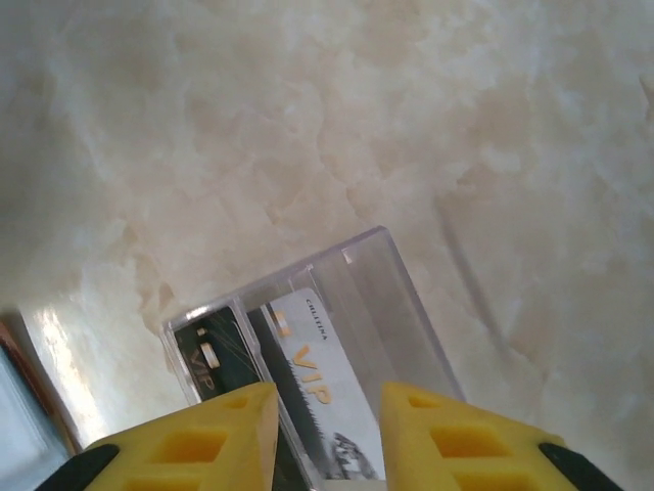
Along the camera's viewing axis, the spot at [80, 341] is 21 centimeters out.
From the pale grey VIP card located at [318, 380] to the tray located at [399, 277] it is 8 centimeters.
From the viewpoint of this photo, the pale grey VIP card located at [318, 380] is 17 centimeters away.
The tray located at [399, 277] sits 22 centimeters from the camera.
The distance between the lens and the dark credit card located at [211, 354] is 18 centimeters.
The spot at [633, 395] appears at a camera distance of 23 centimeters.
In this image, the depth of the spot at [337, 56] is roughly 23 centimeters.
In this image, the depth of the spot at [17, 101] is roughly 21 centimeters.
